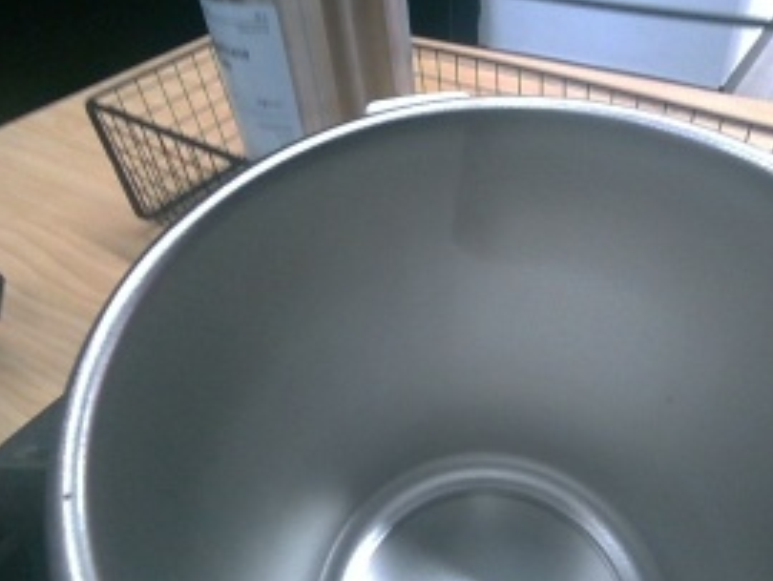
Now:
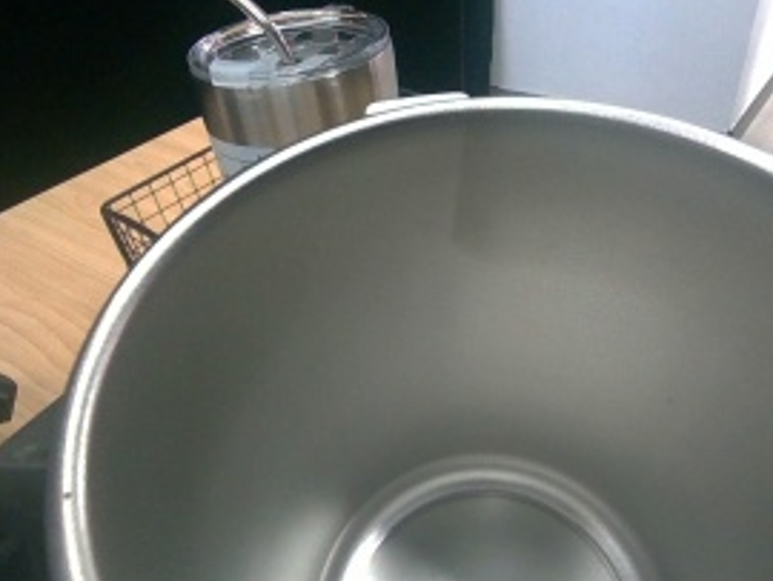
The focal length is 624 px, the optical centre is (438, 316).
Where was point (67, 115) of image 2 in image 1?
[43, 63]
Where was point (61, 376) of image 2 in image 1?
[49, 286]
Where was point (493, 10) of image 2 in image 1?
out of view
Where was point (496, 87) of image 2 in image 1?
[484, 46]
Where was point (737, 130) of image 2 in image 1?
[728, 85]
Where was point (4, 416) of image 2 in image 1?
out of view
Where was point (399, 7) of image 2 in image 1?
out of view
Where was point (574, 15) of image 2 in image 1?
out of view
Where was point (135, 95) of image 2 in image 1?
[115, 44]
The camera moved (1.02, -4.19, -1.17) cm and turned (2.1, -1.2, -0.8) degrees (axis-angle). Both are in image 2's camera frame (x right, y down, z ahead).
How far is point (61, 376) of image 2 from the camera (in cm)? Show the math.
Same point in image 1: (49, 286)
Lens distortion: small
Corrected for the turn = (49, 286) rotated by (-2.1, 1.2, 0.8) degrees = (68, 304)
Disparity in y = 304 - 376 = -72 px
Pixels from centre = 304 - 316 = -12 px
Depth = (focal length * move down - pixels from centre * move ahead) / disparity = (624 * (-4.19) - (-12) * (-1.17)) / (-72) = (-2614.56 - 14.04) / (-72) = -2628.6 / (-72) = 36.5 cm
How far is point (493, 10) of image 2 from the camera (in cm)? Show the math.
Same point in image 1: out of view, so can't triangulate
Estimated depth ~ 183.7 cm
